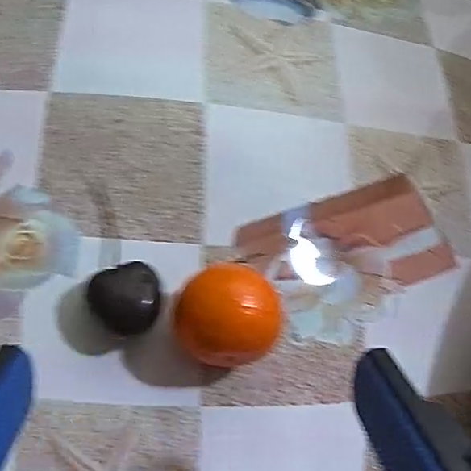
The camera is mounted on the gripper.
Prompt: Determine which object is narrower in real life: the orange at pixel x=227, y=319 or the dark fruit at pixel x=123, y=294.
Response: The dark fruit

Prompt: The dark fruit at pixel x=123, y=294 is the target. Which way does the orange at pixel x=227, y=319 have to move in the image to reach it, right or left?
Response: Left

